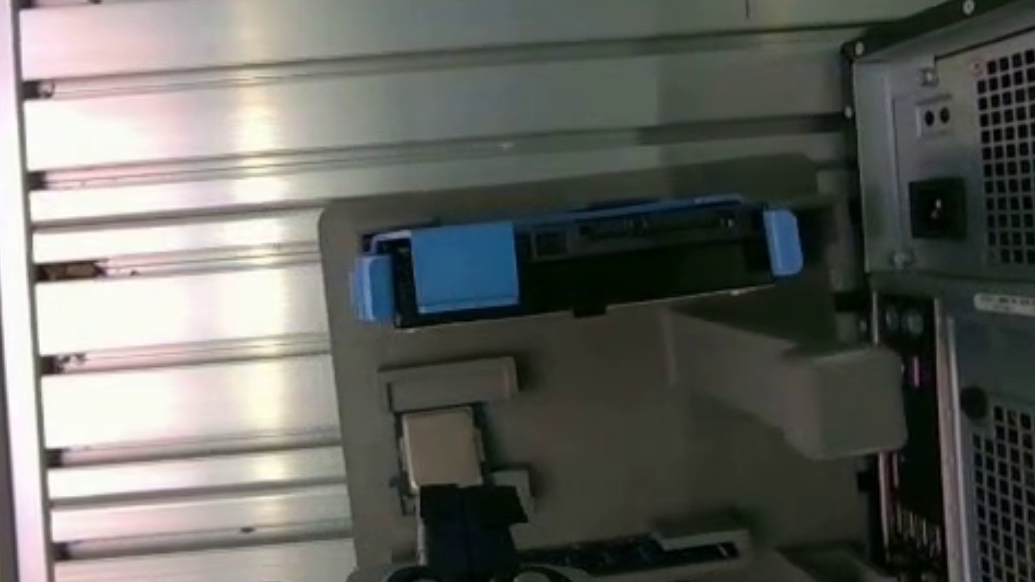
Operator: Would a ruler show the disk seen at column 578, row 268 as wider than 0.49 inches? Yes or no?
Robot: yes
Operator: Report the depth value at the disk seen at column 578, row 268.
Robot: Estimated at 8.8 inches.
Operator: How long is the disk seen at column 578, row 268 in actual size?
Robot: 4.4 inches or so.
